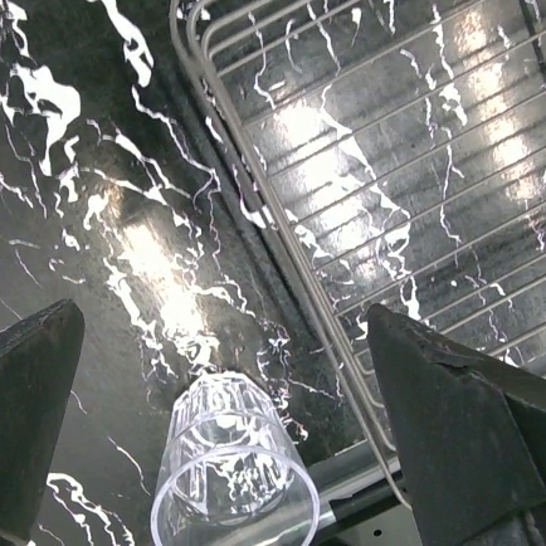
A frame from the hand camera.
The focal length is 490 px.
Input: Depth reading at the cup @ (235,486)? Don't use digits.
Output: Thirty-three centimetres
